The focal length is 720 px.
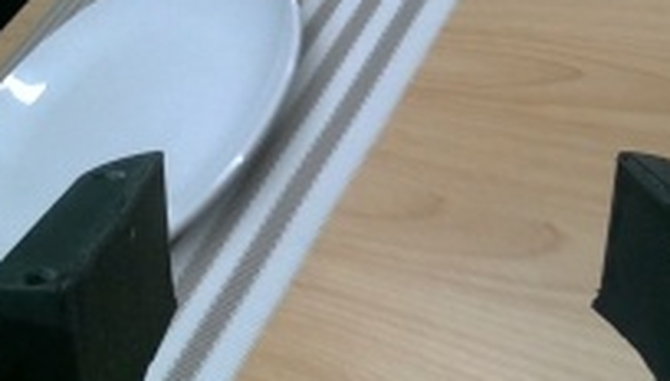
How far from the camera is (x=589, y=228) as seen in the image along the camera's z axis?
0.691 ft

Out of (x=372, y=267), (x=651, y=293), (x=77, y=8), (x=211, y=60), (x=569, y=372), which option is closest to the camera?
(x=651, y=293)

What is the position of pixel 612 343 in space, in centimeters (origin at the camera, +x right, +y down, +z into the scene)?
(7.3, 4.0, 18.9)

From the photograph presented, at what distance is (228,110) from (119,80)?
0.091 meters

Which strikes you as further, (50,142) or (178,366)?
(50,142)

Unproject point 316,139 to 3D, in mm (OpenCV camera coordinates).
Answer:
(-7, -20, 283)

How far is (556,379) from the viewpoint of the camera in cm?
19.0

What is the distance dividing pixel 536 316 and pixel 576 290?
0.043ft

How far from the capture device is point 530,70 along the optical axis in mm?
255

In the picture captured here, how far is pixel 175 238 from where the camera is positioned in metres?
0.284

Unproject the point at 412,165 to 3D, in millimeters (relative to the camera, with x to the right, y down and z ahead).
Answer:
(27, -9, 254)

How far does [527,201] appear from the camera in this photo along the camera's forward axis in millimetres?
225

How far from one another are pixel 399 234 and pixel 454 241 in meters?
0.020

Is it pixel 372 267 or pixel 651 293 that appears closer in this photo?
pixel 651 293

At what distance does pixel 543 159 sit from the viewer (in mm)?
231

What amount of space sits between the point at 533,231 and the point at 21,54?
36.5 cm

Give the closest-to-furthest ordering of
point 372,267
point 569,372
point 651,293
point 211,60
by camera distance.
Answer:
point 651,293, point 569,372, point 372,267, point 211,60

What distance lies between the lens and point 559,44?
256mm

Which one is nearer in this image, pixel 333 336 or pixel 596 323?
pixel 596 323

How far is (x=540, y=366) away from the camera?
0.637ft

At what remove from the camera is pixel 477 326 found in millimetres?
208

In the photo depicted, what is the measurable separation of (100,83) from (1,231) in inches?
3.81

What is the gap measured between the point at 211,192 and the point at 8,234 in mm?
116
